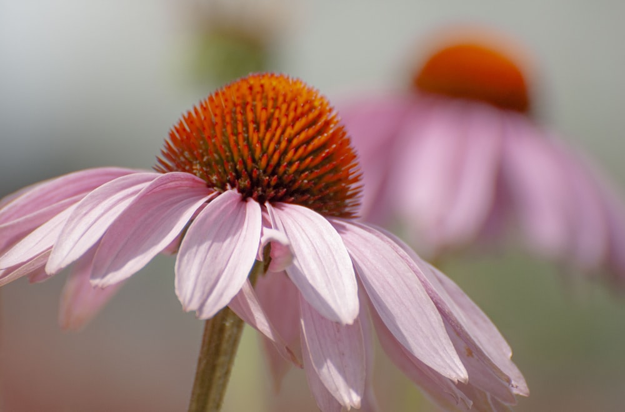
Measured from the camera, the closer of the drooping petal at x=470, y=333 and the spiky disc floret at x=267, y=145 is the drooping petal.
